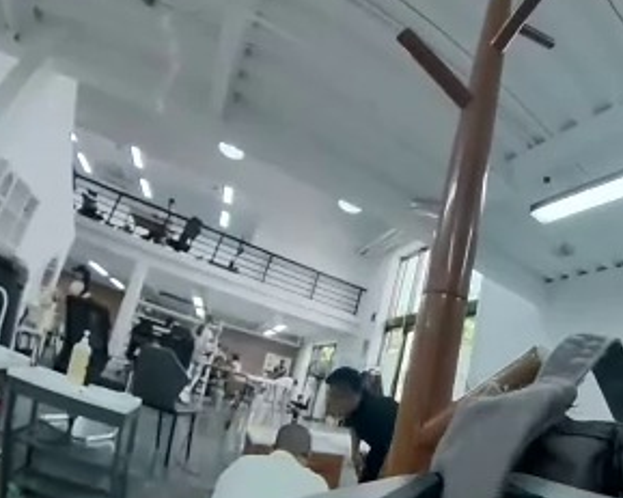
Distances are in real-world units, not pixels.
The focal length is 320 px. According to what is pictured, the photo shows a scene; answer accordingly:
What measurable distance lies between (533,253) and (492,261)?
1.553 feet

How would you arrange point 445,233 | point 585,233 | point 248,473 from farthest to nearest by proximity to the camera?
1. point 585,233
2. point 248,473
3. point 445,233

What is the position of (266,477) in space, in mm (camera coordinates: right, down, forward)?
(-232, 821, 1098)

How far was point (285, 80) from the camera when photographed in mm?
2305

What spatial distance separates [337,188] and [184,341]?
2.998 metres

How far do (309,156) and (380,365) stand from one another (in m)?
3.185

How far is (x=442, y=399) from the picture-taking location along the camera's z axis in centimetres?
17.1

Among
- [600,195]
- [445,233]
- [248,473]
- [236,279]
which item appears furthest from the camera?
[236,279]

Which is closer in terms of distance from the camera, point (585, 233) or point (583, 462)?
point (583, 462)

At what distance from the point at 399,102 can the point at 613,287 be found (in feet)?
9.471

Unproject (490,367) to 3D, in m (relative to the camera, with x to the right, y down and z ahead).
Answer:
(2.271, 1.557, 3.626)

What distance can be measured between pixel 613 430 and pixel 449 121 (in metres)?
2.289

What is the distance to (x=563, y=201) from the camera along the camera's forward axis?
64.87 inches

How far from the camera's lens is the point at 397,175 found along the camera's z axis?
8.966 feet

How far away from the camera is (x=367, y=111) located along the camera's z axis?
225.7 centimetres

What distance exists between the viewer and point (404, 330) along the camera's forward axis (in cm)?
440.9

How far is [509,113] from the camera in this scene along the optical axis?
1739 millimetres

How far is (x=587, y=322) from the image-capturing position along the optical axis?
2.572 metres

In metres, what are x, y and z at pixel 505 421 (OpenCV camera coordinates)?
(0.052, 0.050, 0.073)

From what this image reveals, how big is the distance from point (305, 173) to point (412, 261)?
267.2cm

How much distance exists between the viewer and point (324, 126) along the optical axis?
256.0 cm

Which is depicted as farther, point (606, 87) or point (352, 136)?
point (352, 136)

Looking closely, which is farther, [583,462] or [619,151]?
[619,151]
